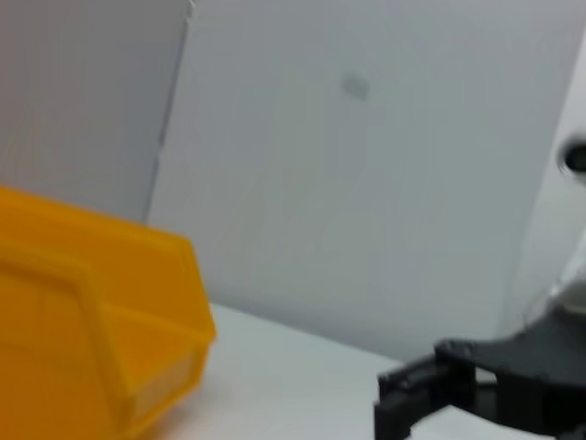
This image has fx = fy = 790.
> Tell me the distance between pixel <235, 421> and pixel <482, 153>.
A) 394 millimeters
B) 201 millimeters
A) 394 millimeters
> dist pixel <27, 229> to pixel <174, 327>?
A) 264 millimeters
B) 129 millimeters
B) 129 millimeters
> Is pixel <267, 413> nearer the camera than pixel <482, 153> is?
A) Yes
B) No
A) Yes
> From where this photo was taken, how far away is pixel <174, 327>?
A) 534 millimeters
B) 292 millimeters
A) 534 millimeters
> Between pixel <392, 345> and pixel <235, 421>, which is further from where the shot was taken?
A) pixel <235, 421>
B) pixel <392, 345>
B) pixel <392, 345>
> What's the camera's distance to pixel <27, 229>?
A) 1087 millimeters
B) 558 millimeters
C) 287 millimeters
B) 558 millimeters
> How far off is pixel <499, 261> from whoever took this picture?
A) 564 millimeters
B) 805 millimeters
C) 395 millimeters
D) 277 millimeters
B) 805 millimeters
